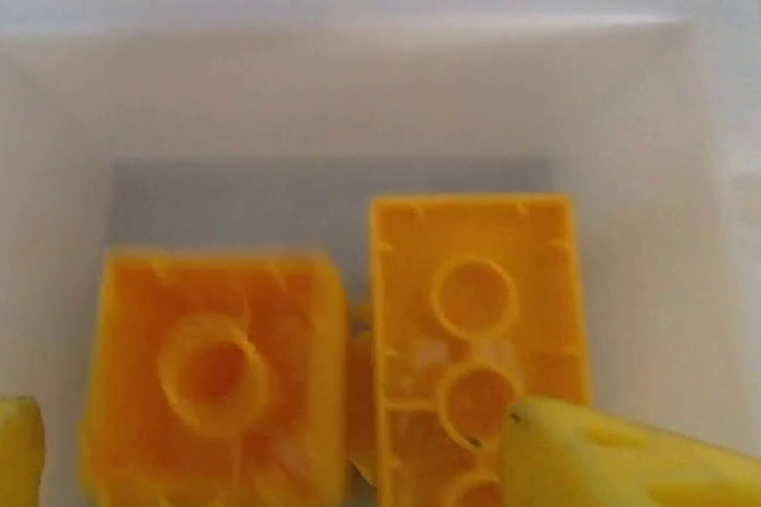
[request] If a text caption were centered exactly between the yellow-orange bricks at pixel (477, 368) and the blurred yellow-orange brick at pixel (220, 378), on which side of the caption would the blurred yellow-orange brick at pixel (220, 378) be: left or right?
[reply] Left.
[request] If the photo were cut vertically halfway between the yellow-orange bricks at pixel (477, 368) and the blurred yellow-orange brick at pixel (220, 378), would the yellow-orange bricks at pixel (477, 368) be on the right or left piece?
[reply] Right.
